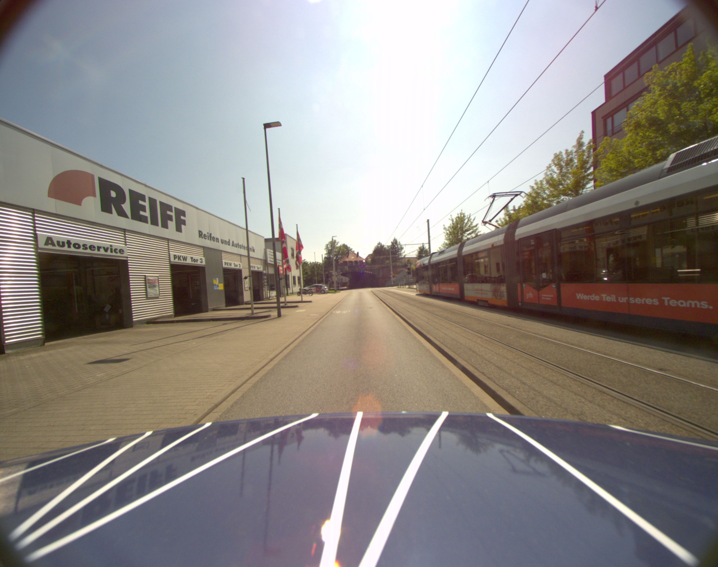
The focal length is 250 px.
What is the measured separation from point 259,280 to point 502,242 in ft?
74.6

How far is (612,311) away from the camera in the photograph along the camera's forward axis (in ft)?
17.4

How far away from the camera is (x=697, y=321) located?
3.96m

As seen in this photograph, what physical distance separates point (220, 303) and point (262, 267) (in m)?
8.26

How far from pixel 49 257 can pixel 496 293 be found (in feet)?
51.7

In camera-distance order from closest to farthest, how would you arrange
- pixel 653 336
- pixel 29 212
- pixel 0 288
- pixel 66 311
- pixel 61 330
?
pixel 653 336 < pixel 0 288 < pixel 29 212 < pixel 61 330 < pixel 66 311

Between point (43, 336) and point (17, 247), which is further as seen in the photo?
point (43, 336)

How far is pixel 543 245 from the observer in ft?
23.4

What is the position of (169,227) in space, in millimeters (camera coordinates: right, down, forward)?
(-10169, -3131, 13393)

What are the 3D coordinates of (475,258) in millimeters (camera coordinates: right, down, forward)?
(5564, -1357, 12221)

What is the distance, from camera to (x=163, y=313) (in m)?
12.8

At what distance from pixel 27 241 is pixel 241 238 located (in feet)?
46.2

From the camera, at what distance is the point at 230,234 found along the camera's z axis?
64.9 feet

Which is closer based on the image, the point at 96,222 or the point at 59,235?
the point at 59,235

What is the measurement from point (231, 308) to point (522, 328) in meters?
19.4

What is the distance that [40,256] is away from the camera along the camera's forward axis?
26.1ft

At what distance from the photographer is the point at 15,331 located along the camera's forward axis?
7303 mm

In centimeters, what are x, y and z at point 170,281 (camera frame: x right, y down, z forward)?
(-1001, -26, 1331)

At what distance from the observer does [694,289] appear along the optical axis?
4.42m

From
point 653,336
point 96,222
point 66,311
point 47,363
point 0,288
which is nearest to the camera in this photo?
point 653,336

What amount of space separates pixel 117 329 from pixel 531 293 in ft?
55.8

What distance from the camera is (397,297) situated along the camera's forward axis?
22.5 m

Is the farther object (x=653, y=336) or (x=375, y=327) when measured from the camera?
(x=375, y=327)
